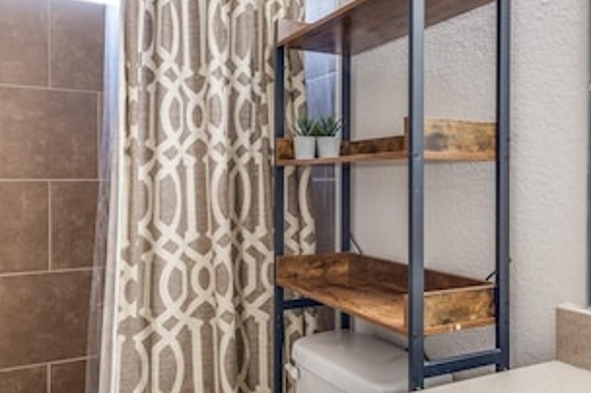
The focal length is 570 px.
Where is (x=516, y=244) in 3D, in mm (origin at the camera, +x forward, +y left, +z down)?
(1141, -454, 97)

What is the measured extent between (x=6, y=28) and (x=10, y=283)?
0.89 meters

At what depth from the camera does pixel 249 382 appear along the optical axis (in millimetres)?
1721

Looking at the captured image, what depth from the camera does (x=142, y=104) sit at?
1.55 m

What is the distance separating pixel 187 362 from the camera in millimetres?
1607

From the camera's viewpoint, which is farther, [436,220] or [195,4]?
[195,4]

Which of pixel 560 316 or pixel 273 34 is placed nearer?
pixel 560 316

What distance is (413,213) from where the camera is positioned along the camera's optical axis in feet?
3.38

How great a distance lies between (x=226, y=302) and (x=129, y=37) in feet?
2.51

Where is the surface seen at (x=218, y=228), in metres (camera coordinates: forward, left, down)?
(1.63, 0.21, 0.09)

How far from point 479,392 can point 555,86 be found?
588 mm

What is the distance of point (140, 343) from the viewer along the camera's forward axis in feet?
5.10

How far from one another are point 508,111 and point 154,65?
0.94 metres

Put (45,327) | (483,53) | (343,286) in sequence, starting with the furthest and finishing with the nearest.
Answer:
(45,327) → (343,286) → (483,53)

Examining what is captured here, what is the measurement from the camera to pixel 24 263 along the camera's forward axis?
209 cm

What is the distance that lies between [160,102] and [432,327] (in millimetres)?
948

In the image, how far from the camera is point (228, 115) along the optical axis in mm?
1654

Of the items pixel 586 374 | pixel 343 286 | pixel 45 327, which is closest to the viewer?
pixel 586 374

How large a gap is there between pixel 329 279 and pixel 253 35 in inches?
29.2

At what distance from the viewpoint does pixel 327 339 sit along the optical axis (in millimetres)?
1553

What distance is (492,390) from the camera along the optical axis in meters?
0.92

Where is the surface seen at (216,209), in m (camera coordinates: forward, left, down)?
(1.62, 0.22, 0.03)

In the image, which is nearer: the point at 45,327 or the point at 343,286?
the point at 343,286
